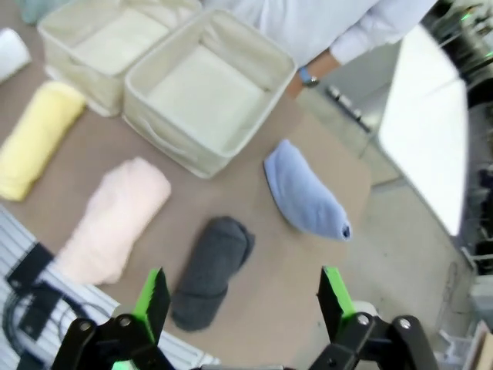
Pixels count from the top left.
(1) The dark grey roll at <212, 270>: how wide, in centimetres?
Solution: That'd be about 8.1 centimetres.
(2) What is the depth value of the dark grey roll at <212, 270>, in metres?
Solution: It's 0.438 metres away.
